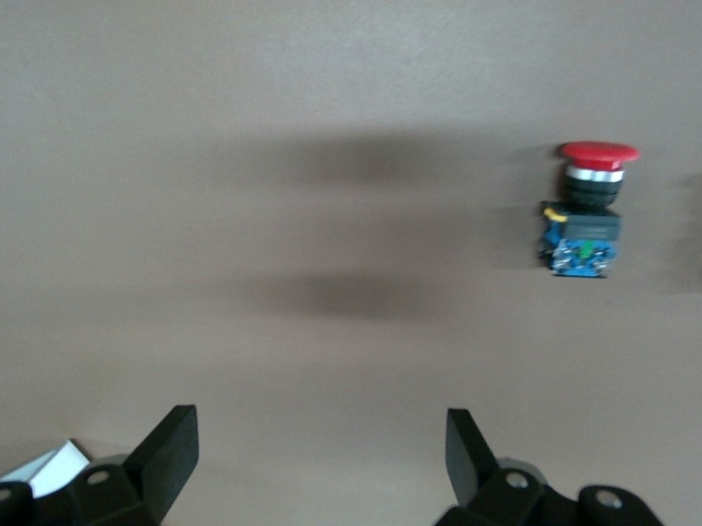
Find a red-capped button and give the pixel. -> (587,208)
